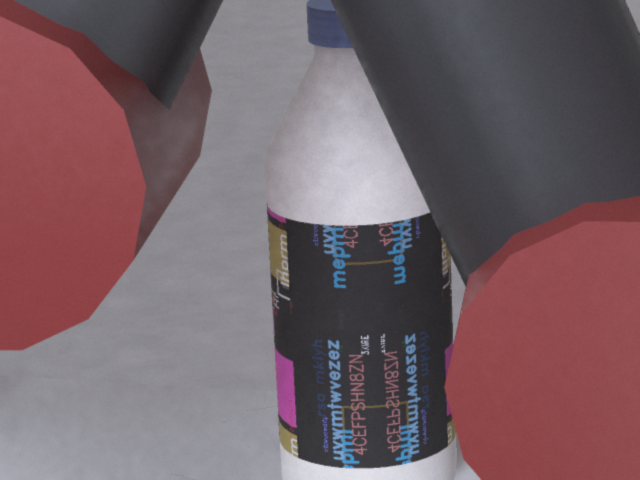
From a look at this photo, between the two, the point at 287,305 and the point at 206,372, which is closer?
the point at 287,305

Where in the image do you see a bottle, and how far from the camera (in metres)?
(354, 284), 0.827 metres

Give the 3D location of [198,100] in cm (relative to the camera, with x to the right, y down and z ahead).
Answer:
(-3.8, -4.3, 74.3)

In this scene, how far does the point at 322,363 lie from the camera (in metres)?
0.840

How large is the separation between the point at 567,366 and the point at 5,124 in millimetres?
170

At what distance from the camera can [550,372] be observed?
26.22 inches

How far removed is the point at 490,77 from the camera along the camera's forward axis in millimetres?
659

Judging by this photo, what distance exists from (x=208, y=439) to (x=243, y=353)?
208.9 cm

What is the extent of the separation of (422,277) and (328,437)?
0.220ft

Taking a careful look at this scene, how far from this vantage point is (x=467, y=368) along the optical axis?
0.669m

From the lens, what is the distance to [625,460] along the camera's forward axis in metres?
0.671

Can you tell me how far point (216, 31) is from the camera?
479.6 centimetres

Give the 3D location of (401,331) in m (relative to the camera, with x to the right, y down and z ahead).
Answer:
(0.028, 0.032, 0.835)

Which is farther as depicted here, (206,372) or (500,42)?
(206,372)

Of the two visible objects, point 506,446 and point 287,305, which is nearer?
point 506,446

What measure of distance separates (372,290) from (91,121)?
195 millimetres

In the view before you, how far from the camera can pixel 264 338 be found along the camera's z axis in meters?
3.057

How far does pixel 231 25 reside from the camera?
484.3cm
